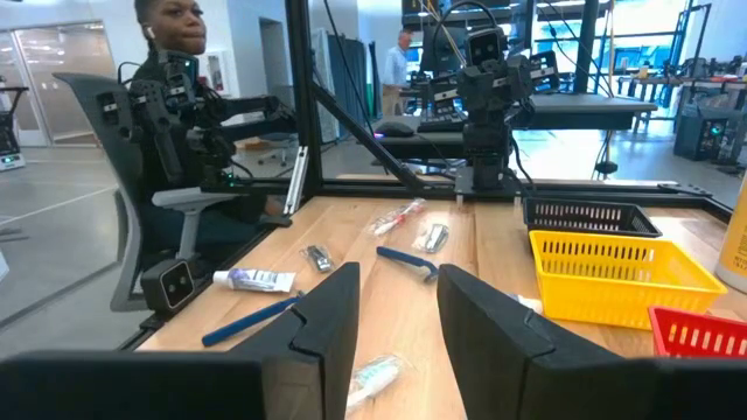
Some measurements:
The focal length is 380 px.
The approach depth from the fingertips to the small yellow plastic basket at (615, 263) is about 29.5 centimeters.
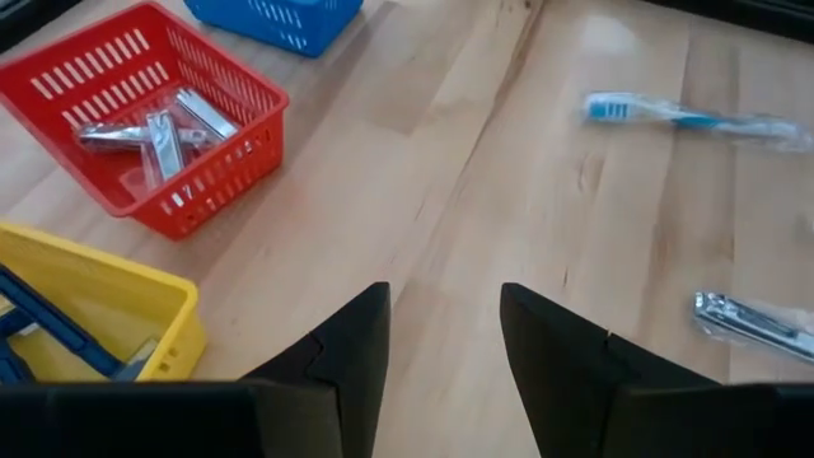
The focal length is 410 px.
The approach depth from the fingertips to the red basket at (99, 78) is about 20.5 centimeters.
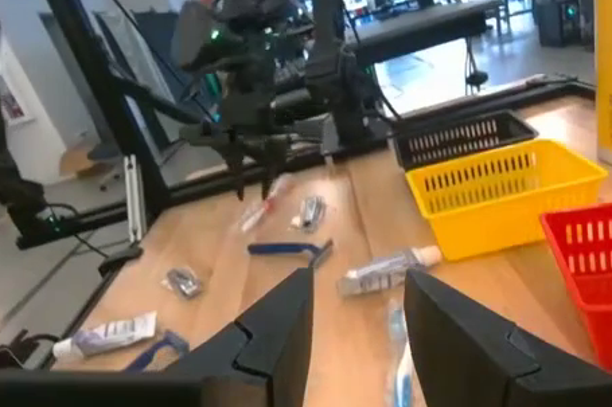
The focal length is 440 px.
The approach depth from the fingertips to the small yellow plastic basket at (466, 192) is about 34.9 centimeters.
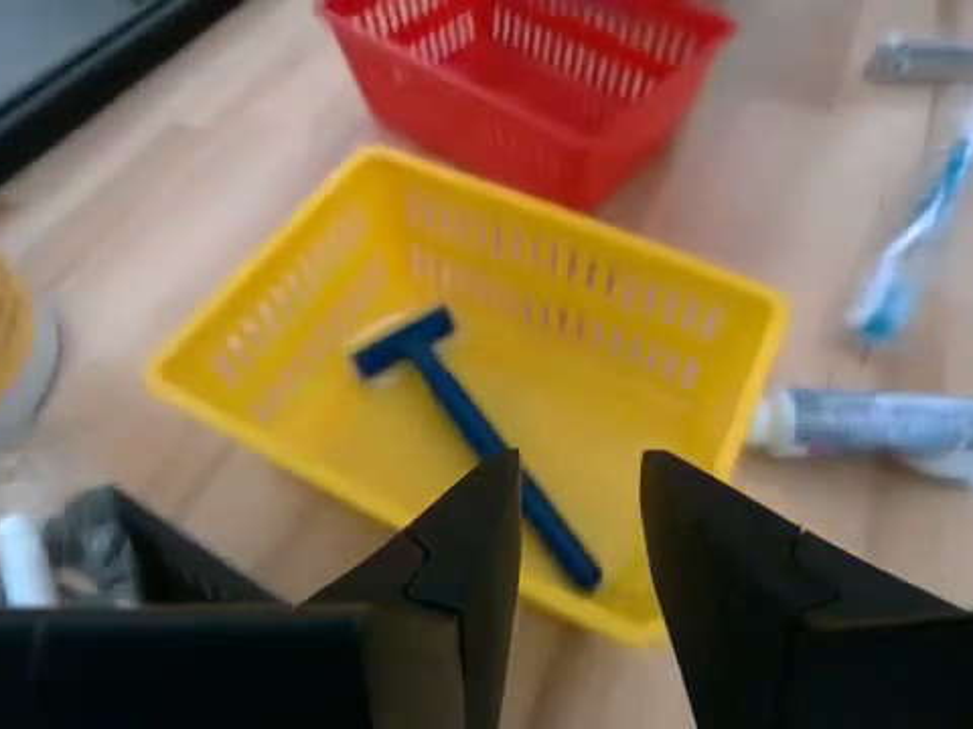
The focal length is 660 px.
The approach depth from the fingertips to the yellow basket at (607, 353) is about 13.3 centimeters.
